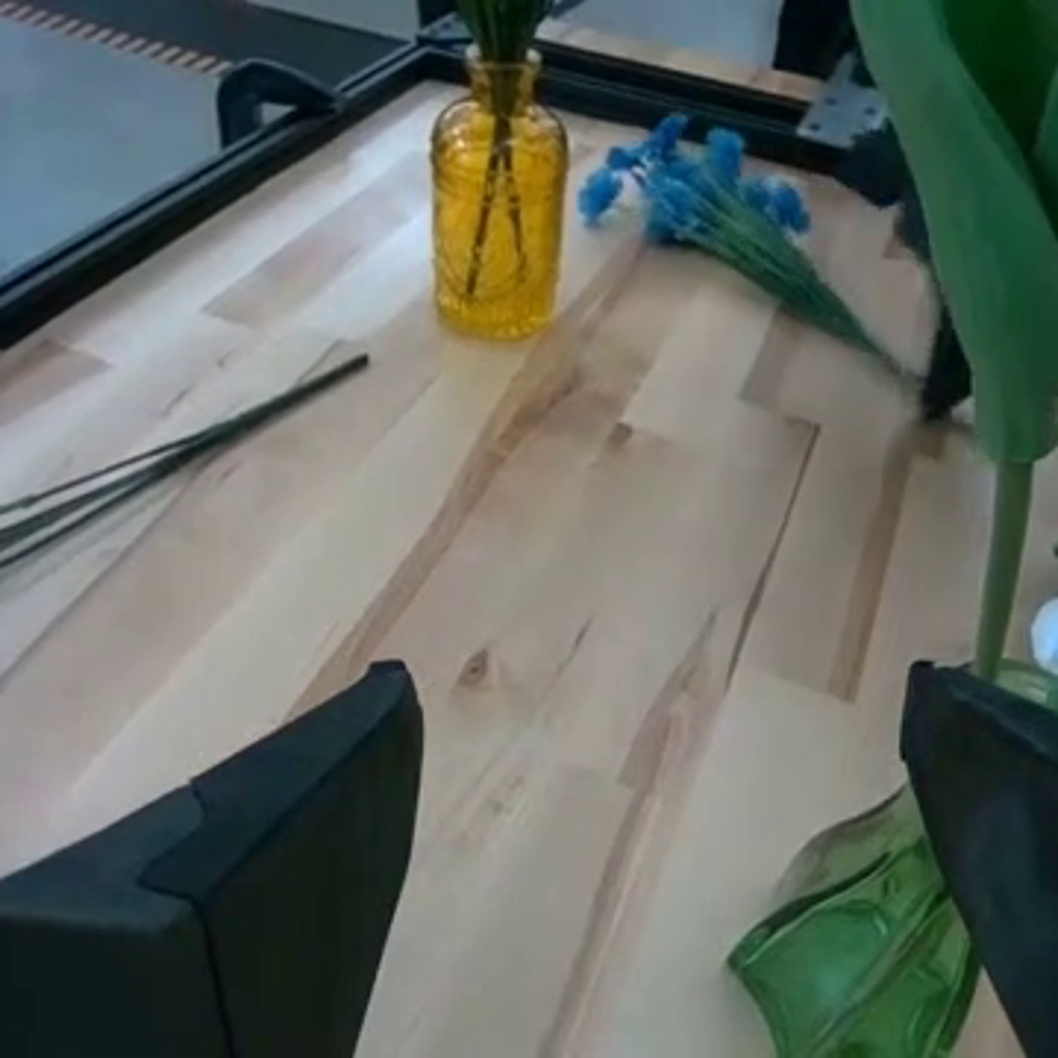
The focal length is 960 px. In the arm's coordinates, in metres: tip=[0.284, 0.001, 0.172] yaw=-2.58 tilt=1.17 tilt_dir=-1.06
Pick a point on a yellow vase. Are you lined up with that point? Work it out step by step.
Yellow vase: at (501, 142)
Spot straight below the gripper: below the image
Offset right in the image ~ -0.040 m
Offset up in the image ~ 0.366 m
Image right, in the arm's axes = (cos(yaw), sin(yaw)) = (cos(-2.58), sin(-2.58)) = (-0.846, -0.533)
Image up, in the arm's axes = (-sin(yaw), cos(yaw)) = (0.533, -0.846)
Move = offset right * image right + offset up * image up = -0.040 * (-0.846, -0.533) + 0.366 * (0.533, -0.846) = (0.229, -0.288) m
Target = tip + move = (0.284, 0.001) + (0.229, -0.288) = (0.513, -0.287) m
Distance to move = sqrt(0.229**2 + (-0.288)**2) = 0.368 m
Lined up (within 0.02 m)? 0.368 >= 0.02, so no
